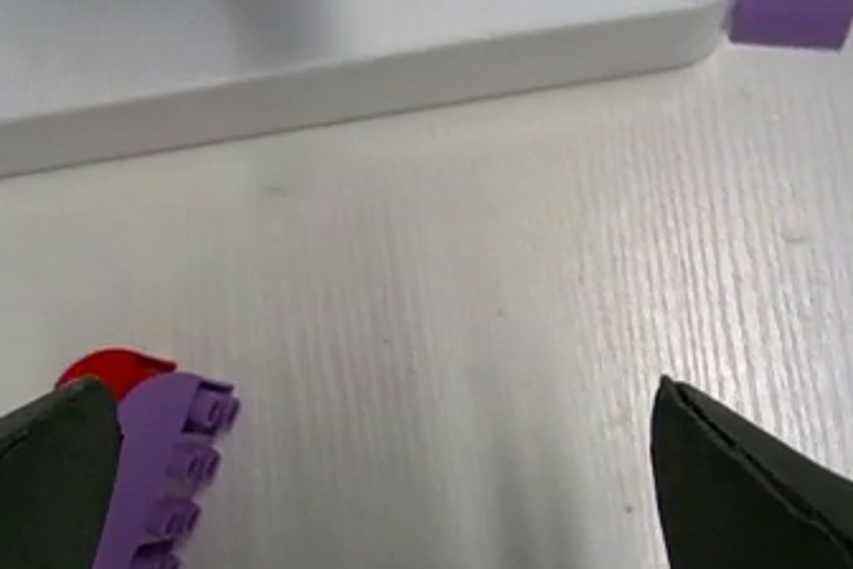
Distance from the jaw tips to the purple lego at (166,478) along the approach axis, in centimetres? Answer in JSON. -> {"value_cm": 4.7}
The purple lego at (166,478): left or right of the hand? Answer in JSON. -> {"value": "left"}
